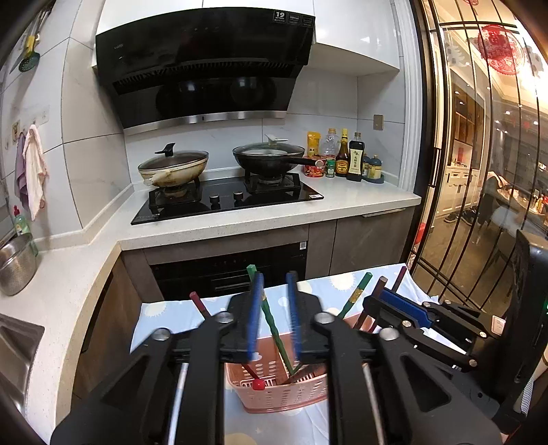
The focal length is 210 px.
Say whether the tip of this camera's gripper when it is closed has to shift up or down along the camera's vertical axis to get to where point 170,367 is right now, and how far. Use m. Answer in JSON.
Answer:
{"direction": "down", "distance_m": 0.017}

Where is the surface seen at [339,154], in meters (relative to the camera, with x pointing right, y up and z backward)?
(0.367, 0.382, -1.108)

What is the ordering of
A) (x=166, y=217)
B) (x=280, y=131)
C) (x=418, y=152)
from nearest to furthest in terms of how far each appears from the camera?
(x=166, y=217) → (x=418, y=152) → (x=280, y=131)

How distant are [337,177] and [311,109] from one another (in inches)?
17.46

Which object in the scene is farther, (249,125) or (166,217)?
(249,125)

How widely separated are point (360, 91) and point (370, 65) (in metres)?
0.316

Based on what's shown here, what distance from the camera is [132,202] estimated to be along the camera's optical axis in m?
0.850

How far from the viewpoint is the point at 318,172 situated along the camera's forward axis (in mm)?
1122

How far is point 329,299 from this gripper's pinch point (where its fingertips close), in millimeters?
358

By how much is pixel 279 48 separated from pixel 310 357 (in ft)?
3.057

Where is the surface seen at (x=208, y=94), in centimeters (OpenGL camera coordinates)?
(-31.1, 60.4, -83.5)

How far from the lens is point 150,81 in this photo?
64.8 centimetres

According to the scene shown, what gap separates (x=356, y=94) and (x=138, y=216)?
143.4 cm

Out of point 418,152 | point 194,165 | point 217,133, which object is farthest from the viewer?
point 217,133

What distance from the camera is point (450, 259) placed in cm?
79.2

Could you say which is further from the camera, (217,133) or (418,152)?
(217,133)

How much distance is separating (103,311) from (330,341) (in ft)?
1.984

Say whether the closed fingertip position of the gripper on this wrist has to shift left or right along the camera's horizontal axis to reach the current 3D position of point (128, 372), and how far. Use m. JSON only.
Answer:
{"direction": "left", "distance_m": 0.047}

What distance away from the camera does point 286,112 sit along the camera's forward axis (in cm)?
103.8

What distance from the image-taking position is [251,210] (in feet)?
2.428

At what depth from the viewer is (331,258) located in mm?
872

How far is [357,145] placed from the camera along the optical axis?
3.266 feet

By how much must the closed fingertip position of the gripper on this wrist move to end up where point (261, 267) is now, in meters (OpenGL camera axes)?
(-0.048, -0.133, -0.648)

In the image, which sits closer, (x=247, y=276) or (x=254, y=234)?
(x=254, y=234)

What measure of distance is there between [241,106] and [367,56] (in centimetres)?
68.2

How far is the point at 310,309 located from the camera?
0.083 metres

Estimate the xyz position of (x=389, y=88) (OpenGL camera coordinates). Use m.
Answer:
(0.645, 0.750, -0.879)
